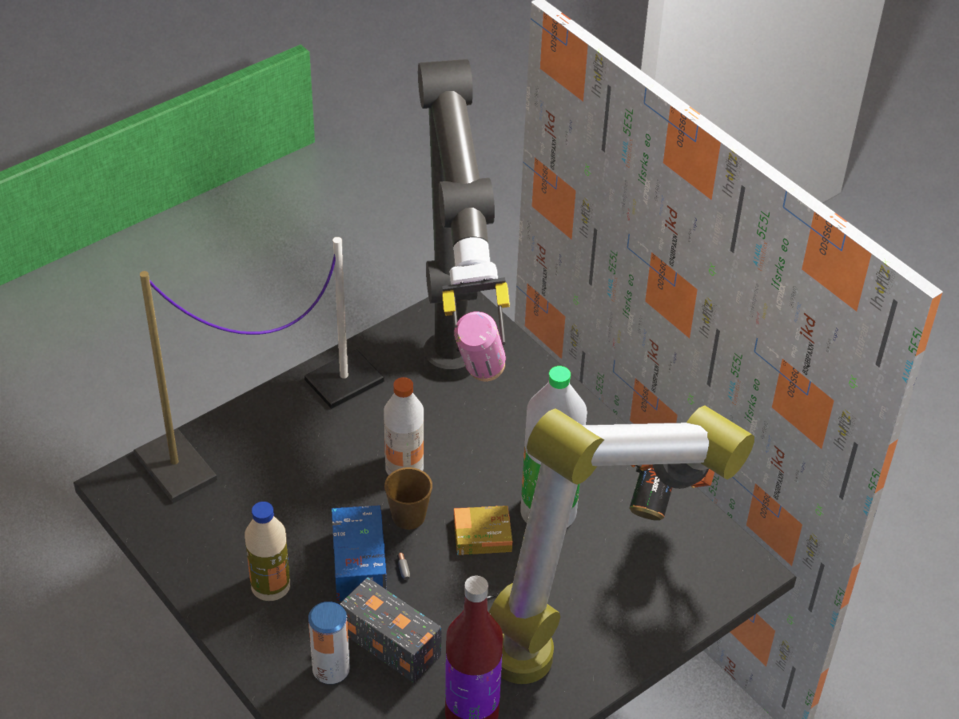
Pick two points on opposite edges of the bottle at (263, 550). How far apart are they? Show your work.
Physical span ≈ 5.6 cm
Endpoints: (247, 553), (286, 548)
Apparent span = √((286 − 247)² + (553 − 548)²) = 39 px
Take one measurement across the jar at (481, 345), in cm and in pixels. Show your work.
Physical span ≈ 5.7 cm
Endpoints: (460, 353), (499, 340)
Apparent span = √((499 − 460)² + (353 − 340)²) = 41 px
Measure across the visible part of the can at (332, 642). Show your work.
Physical span ≈ 5.2 cm
Endpoints: (310, 644), (347, 641)
Apparent span = √((347 − 310)² + (644 − 641)²) = 37 px
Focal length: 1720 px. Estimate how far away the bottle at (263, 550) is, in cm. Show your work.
Distance from the camera = focal length × physical span / apparent span = 1720 × 5.6 / 39 = 247.0 cm
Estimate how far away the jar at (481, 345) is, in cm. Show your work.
Distance from the camera = focal length × physical span / apparent span = 1720 × 5.7 / 41 = 239.1 cm
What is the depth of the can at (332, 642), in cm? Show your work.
Distance from the camera = focal length × physical span / apparent span = 1720 × 5.2 / 37 = 241.7 cm
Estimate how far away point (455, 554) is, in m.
2.624
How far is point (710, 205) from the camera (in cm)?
259.1
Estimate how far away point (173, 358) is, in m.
3.722
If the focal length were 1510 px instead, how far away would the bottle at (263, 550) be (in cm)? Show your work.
Distance from the camera = focal length × physical span / apparent span = 1510 × 5.6 / 39 = 216.8 cm
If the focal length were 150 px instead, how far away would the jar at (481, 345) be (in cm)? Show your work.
Distance from the camera = focal length × physical span / apparent span = 150 × 5.7 / 41 = 20.9 cm
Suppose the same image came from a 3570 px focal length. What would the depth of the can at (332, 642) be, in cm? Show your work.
Distance from the camera = focal length × physical span / apparent span = 3570 × 5.2 / 37 = 501.7 cm
